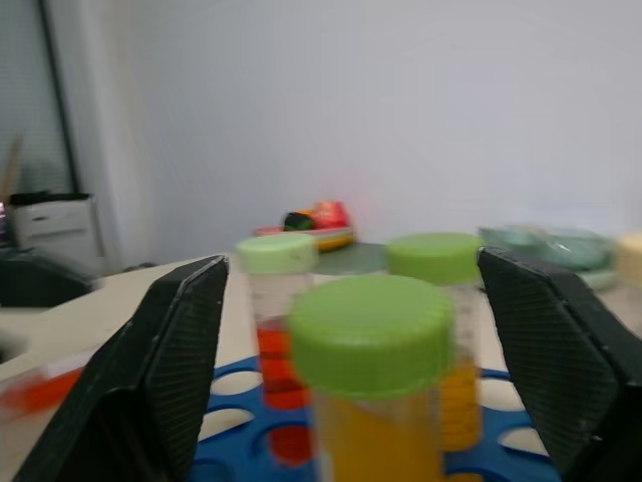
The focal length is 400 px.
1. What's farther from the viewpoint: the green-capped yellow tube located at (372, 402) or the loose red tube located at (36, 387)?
the loose red tube
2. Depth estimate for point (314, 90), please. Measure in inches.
31.2 in
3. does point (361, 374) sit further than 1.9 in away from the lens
yes
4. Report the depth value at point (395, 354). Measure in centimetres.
6.9 cm
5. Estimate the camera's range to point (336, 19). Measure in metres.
0.754 m
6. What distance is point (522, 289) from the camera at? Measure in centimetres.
7.9 cm
